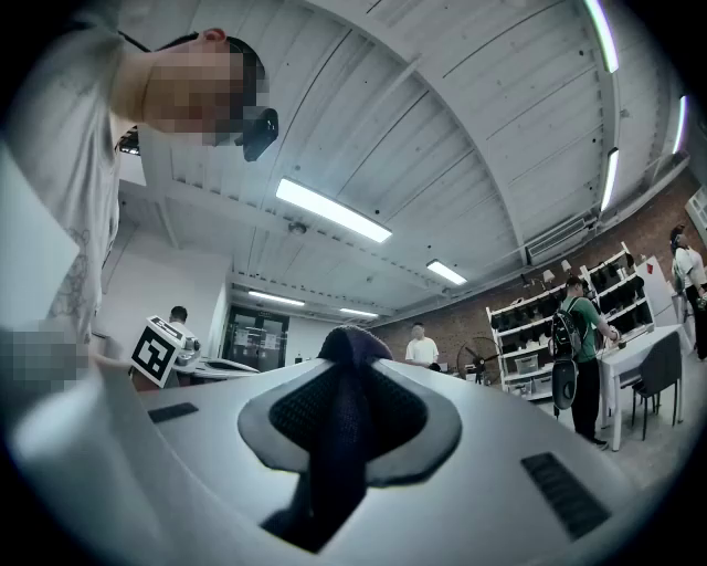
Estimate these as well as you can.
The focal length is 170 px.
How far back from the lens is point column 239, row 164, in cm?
131.9 cm.

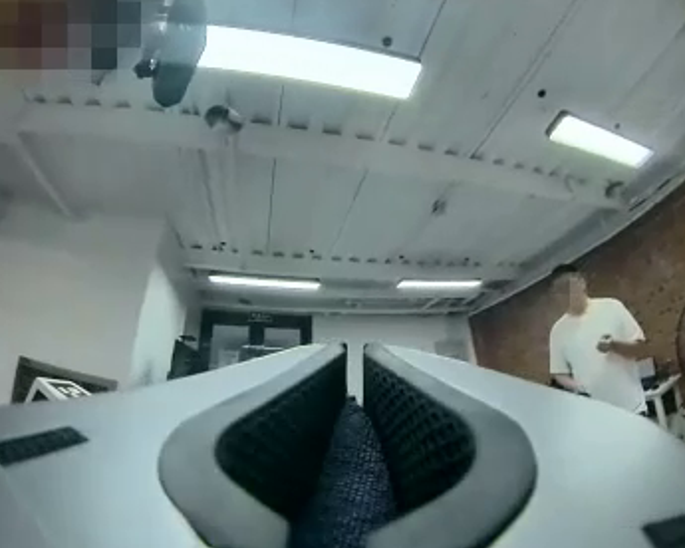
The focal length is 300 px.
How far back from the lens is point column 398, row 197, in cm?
272.0 cm.

